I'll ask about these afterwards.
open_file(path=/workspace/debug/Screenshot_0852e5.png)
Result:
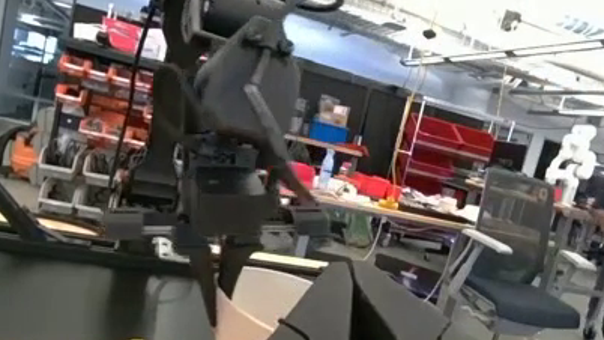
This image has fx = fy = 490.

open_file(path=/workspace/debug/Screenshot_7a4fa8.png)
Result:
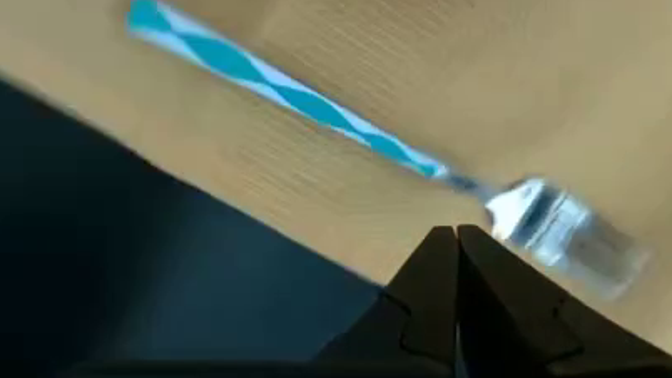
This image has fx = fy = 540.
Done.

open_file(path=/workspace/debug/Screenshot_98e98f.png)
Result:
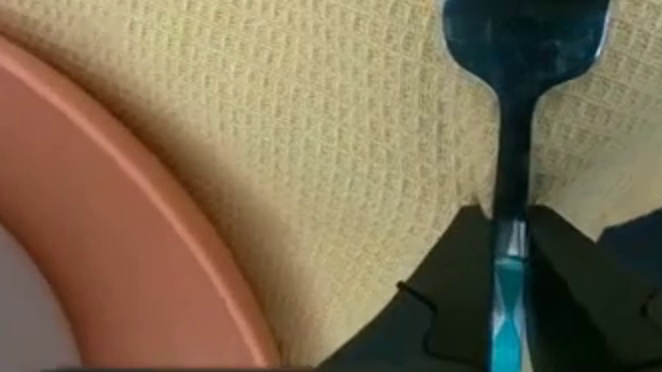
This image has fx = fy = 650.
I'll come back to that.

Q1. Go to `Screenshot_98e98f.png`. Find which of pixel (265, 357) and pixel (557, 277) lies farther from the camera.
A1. pixel (265, 357)

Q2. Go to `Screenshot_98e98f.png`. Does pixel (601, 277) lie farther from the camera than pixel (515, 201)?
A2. nope

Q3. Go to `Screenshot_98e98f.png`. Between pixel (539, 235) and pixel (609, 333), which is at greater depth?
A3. pixel (539, 235)

